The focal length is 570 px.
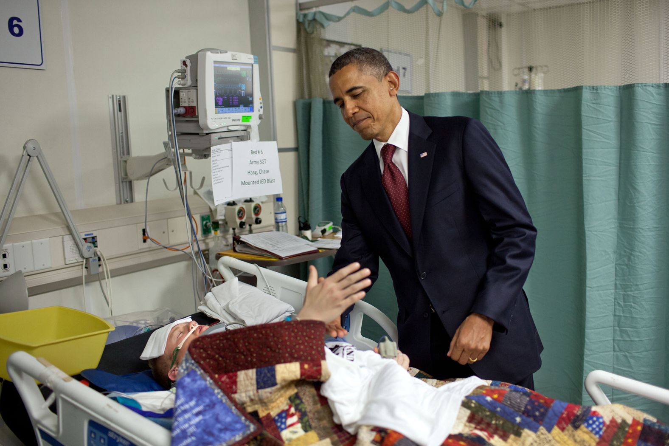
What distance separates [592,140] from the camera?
2.38 meters

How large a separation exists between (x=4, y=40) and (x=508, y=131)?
2.23m

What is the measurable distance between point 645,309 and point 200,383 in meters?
1.96

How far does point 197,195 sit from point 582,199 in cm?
199

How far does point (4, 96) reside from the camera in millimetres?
2439

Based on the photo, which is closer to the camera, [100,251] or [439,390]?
[439,390]

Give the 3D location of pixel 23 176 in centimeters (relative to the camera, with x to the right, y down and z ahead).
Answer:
(-124, -19, 227)

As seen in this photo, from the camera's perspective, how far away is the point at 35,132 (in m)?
2.54

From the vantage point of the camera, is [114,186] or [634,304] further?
[114,186]

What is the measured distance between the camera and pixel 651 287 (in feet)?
7.82

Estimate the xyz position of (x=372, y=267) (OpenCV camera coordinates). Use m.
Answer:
(0.13, 0.16, 2.03)

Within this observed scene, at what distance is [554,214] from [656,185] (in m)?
0.42

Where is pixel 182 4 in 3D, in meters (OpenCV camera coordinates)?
(-0.83, -1.19, 3.10)

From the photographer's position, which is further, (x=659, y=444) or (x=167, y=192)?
(x=167, y=192)

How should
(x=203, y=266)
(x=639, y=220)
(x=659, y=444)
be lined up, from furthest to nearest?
(x=203, y=266)
(x=639, y=220)
(x=659, y=444)

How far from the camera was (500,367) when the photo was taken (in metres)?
1.76

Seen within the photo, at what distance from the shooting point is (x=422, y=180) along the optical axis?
1790mm

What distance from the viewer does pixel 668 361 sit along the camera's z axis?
95.1 inches

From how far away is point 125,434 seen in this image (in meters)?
1.28

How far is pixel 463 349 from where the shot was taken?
163 centimetres

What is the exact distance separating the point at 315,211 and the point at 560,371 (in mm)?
1608

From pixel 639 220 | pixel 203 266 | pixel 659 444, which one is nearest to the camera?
pixel 659 444

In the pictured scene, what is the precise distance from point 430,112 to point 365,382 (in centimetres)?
176
